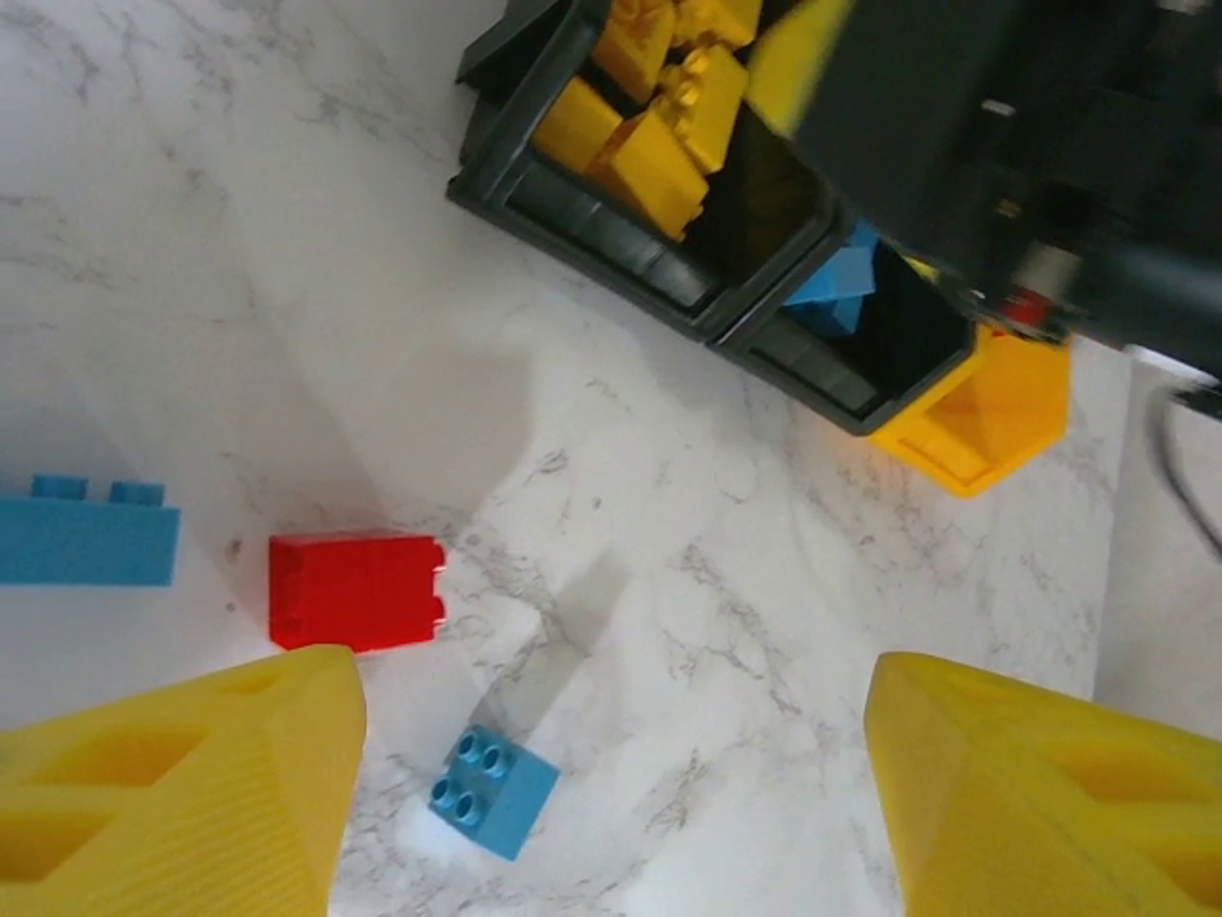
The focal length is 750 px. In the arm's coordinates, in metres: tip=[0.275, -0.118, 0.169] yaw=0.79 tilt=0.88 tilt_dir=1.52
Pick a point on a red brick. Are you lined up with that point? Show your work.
Red brick: pixel (356, 589)
Going straight down, the gripper lands at: (246, 564)
Error right in the picture ~ 0.020 m
Error up in the picture ~ -0.004 m
Picture right, in the arm's axes = (cos(yaw), sin(yaw)) = (cos(0.79), sin(0.79)) = (0.704, 0.710)
Picture up, in the arm's axes = (-sin(yaw), cos(yaw)) = (-0.710, 0.704)
Move = error right * picture right + error up * picture up = 0.020 * (0.704, 0.710) + (-0.004) * (-0.710, 0.704) = (0.017, 0.011) m
Target = tip + move = (0.275, -0.118) + (0.017, 0.011) = (0.292, -0.107) m
Distance to move = sqrt(0.017**2 + 0.011**2) = 0.02025 m
Lined up (within 0.02 m)? 0.02025 >= 0.02, so no
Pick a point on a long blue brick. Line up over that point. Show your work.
Long blue brick: pixel (86, 535)
Going straight down, the gripper lands at: (246, 564)
Error right in the picture ~ -0.042 m
Error up in the picture ~ 0.013 m
Picture right, in the arm's axes = (cos(yaw), sin(yaw)) = (cos(0.79), sin(0.79)) = (0.704, 0.710)
Picture up, in the arm's axes = (-sin(yaw), cos(yaw)) = (-0.710, 0.704)
Move = error right * picture right + error up * picture up = -0.042 * (0.704, 0.710) + 0.013 * (-0.710, 0.704) = (-0.039, -0.021) m
Target = tip + move = (0.275, -0.118) + (-0.039, -0.021) = (0.236, -0.139) m
Distance to move = sqrt((-0.039)**2 + (-0.021)**2) = 0.044 m
Lined up before the move (within 0.02 m)? 0.044 >= 0.02, so no
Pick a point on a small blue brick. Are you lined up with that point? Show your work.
Small blue brick: pixel (495, 793)
Going straight down, the gripper lands at: (246, 564)
Error right in the picture ~ 0.066 m
Error up in the picture ~ -0.074 m
Picture right, in the arm's axes = (cos(yaw), sin(yaw)) = (cos(0.79), sin(0.79)) = (0.704, 0.710)
Picture up, in the arm's axes = (-sin(yaw), cos(yaw)) = (-0.710, 0.704)
Move = error right * picture right + error up * picture up = 0.066 * (0.704, 0.710) + (-0.074) * (-0.710, 0.704) = (0.099, -0.005) m
Target = tip + move = (0.275, -0.118) + (0.099, -0.005) = (0.374, -0.123) m
Distance to move = sqrt(0.099**2 + (-0.005)**2) = 0.099 m
Lined up (within 0.02 m)? 0.099 >= 0.02, so no
